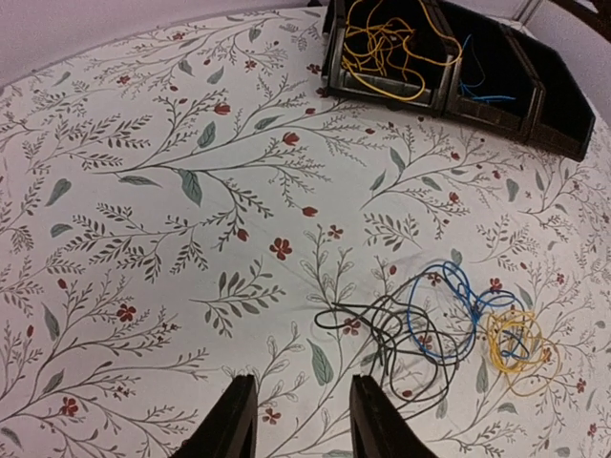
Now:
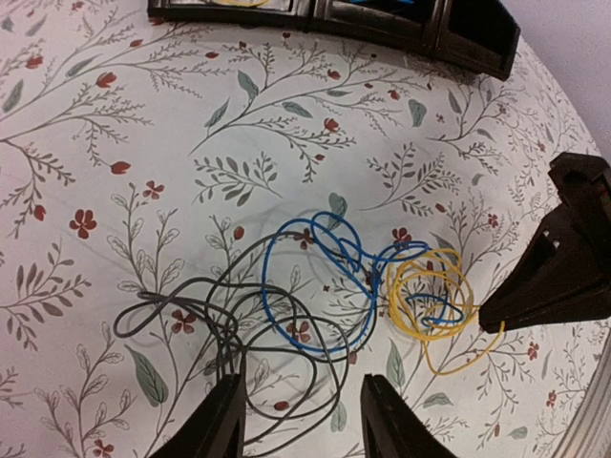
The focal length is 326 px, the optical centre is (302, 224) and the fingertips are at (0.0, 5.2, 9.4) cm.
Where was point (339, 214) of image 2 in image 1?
[457, 264]
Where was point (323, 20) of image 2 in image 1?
[450, 113]
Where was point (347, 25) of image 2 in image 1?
[467, 117]
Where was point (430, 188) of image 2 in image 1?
[517, 250]
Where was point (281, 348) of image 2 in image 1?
[413, 352]
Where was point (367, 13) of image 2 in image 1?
[481, 108]
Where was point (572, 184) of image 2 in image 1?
out of view
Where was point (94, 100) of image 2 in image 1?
[284, 154]
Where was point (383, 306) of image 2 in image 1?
[479, 332]
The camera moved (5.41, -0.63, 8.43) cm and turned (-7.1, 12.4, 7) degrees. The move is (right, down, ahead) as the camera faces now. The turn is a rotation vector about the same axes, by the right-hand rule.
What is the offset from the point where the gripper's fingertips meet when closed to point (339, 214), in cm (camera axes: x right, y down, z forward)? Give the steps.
Match in image 1: (457, 264)
Lens distortion: too large to triangulate
Estimated depth ≈ 20.3 cm
Right of the camera = (x - centre x) * depth / focal length = (339 - 302) * 20.3 / 326 = 2.3 cm
Down from the camera = (y - centre y) * depth / focal length = (214 - 224) * 20.3 / 326 = -0.6 cm
Offset = (right, down, depth) - fingertips = (2.3, -0.6, 20.3) - (0.0, 5.2, 9.4) = (2.3, -5.8, 10.9) cm
Between the fingers? no
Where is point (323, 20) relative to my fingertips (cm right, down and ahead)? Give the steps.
Match in image 1: (450, 113)
Lens distortion: too large to triangulate
Estimated depth ≈ 21.7 cm
Right of the camera ≈ 1.6 cm
Down from the camera ≈ -15.7 cm
Offset = (right, down, depth) - fingertips = (1.6, -15.7, 21.7) - (0.0, 5.2, 9.4) = (1.6, -20.9, 12.3) cm
Between the fingers? no
